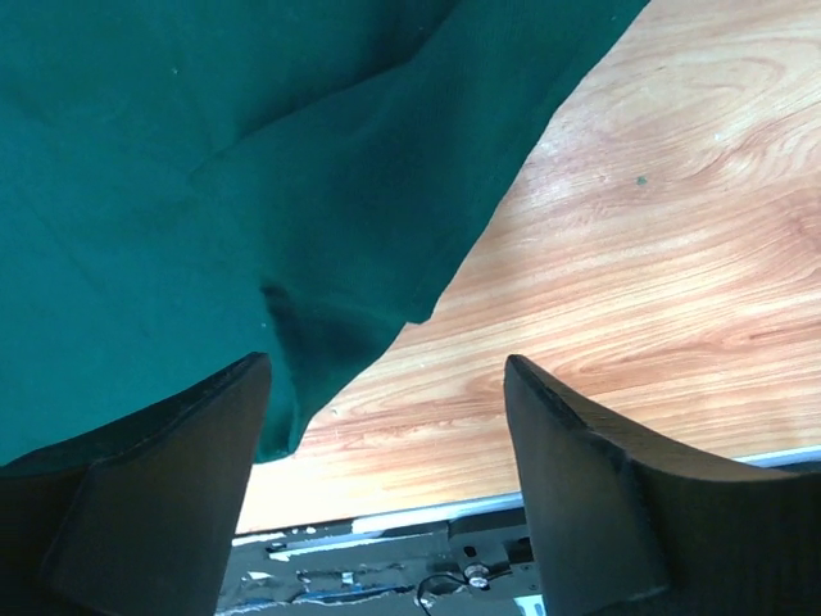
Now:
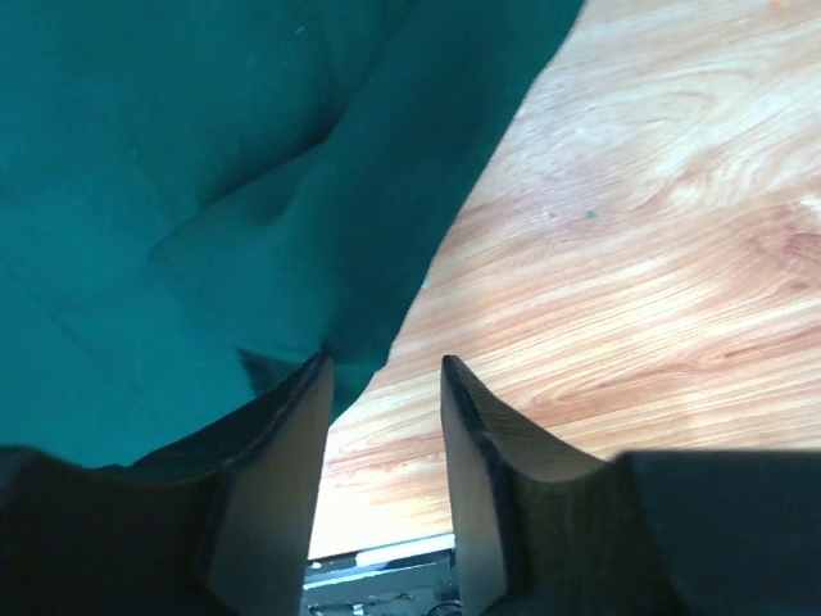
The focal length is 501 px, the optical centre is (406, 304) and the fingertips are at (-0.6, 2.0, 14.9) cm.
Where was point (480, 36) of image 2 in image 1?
out of view
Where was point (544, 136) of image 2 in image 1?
[607, 93]
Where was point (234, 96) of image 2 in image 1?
[290, 16]
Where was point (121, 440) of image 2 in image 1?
[122, 389]
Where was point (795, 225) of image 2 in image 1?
out of view
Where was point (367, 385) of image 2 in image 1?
[392, 343]
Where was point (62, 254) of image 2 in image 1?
[81, 177]
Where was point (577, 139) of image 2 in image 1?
[640, 99]
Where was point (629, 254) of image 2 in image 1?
[673, 225]
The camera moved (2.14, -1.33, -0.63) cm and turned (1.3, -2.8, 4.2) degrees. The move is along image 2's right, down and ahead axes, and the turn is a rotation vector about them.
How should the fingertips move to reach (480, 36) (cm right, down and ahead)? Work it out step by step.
Same point in image 1: out of view, so can't triangulate
Depth: about 13.8 cm
Right of the camera = (x - centre x) * depth / focal length = (480 - 406) * 13.8 / 501 = 2.0 cm
Down from the camera = (y - centre y) * depth / focal length = (36 - 304) * 13.8 / 501 = -7.4 cm
From the fingertips = (right, down, depth) - fingertips = (2.0, -7.4, 13.8) - (-0.6, 2.0, 14.9) = (2.6, -9.4, -1.1) cm
Would closing now pinch that exact spot? no
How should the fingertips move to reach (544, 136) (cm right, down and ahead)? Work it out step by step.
Same point in image 1: (607, 93)
Lens distortion: small
With the camera's turn undone = (607, 93) rotated by (-1.3, 2.8, -4.2) degrees = (618, 87)
Disparity in x = 618 - 544 = 74 px
Pixels from centre = 618 - 406 = 212 px
Depth = (focal length * move right - pixels from centre * move ahead) / disparity = (501 * 2.14 - 212 * (-0.63)) / 74 = (1072.14 - (-133.56)) / 74 = 1205.7 / 74 = 16.3 cm
Right of the camera = (x - centre x) * depth / focal length = (544 - 406) * 16.3 / 501 = 4.5 cm
Down from the camera = (y - centre y) * depth / focal length = (136 - 304) * 16.3 / 501 = -5.5 cm
From the fingertips = (right, down, depth) - fingertips = (4.5, -5.5, 16.3) - (-0.6, 2.0, 14.9) = (5.1, -7.5, 1.4) cm
Would closing now pinch that exact spot? no
